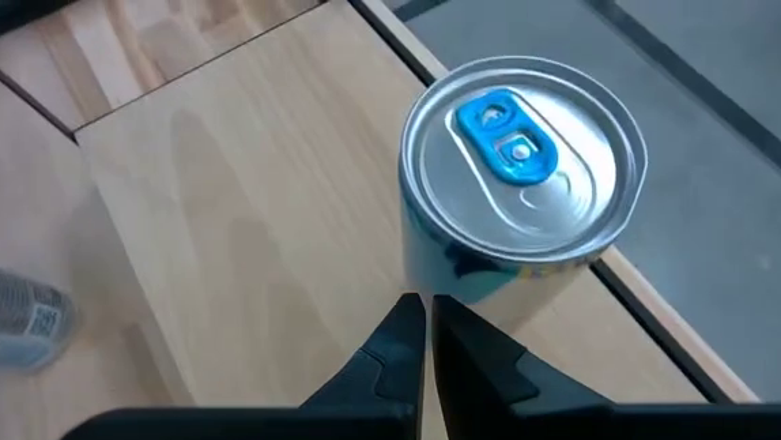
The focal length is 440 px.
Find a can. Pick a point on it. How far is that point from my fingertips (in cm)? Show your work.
Where the fingertips would meet: at (436, 317), depth ~ 10.9 cm
Can: at (19, 315), depth ~ 23.2 cm
Ahead = object depth - fingertip depth = 23.2 - 10.9 = 12.3 cm
Right of the fingertips ~ -20.8 cm
Down from the fingertips ~ 2.0 cm
Total distance = sqrt(ahead**2 + right**2 + down**2) = sqrt(12.3**2 + (-20.8)**2 + 2.0**2) = 24.2 cm
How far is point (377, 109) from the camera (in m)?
0.27
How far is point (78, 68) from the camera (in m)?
0.36
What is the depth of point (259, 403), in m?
0.20
